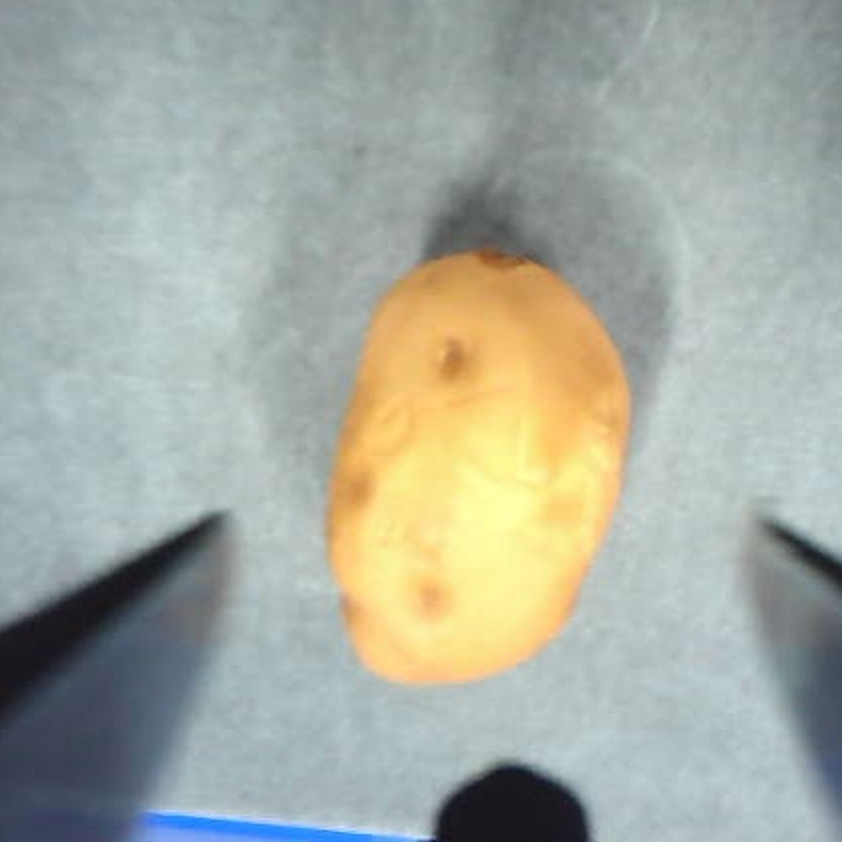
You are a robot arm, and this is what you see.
tcp to the potato along the approach axis, how far
[millimetres]
Answer: 30 millimetres along the approach axis.
Estimate the left/right move needed to align the gripper with the potato. [millimetres]
Answer: Estimate: 4 millimetres to the left.
